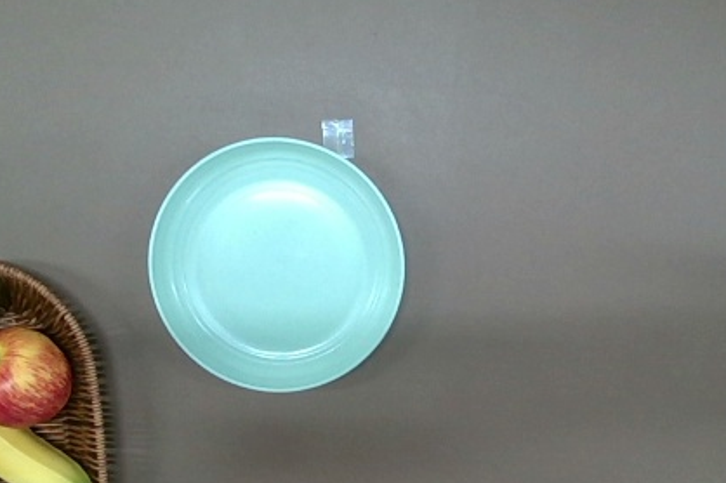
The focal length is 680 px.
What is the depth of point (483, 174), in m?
0.54
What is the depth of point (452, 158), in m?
0.54
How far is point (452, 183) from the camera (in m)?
0.54
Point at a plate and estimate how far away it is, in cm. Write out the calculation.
Location: (277, 263)
Edge pixels: (148, 264), (403, 264)
Size in pixels = 403 - 148 = 255 px
Actual size ~ 19.9 cm
Depth = focal length * actual size / size in pixels = 680 * 19.9 / 255 = 53.1 cm
